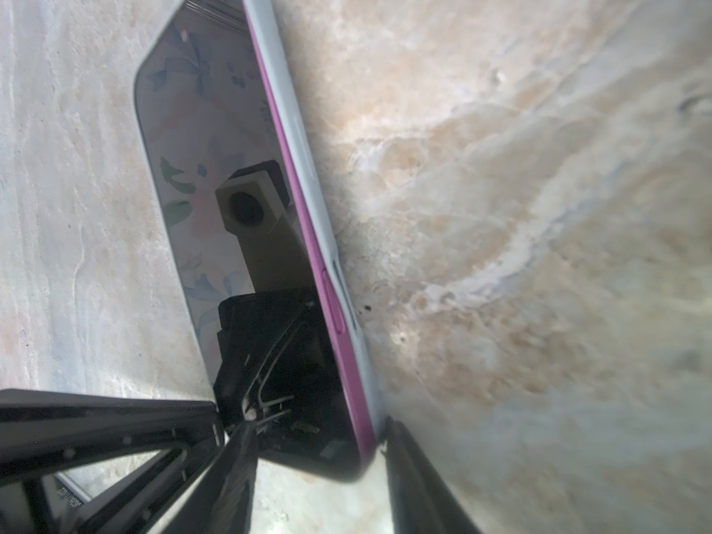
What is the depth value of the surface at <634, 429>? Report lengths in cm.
The surface at <634, 429> is at a depth of 7.4 cm.
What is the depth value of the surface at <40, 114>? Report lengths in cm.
The surface at <40, 114> is at a depth of 16.8 cm.
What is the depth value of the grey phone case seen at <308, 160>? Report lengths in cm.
The grey phone case seen at <308, 160> is at a depth of 9.1 cm.
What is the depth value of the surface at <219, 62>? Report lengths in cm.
The surface at <219, 62> is at a depth of 9.9 cm.
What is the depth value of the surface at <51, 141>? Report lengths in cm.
The surface at <51, 141> is at a depth of 16.8 cm.
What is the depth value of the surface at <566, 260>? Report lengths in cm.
The surface at <566, 260> is at a depth of 7.3 cm.
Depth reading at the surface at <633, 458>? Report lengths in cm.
The scene depth at the surface at <633, 458> is 7.5 cm.
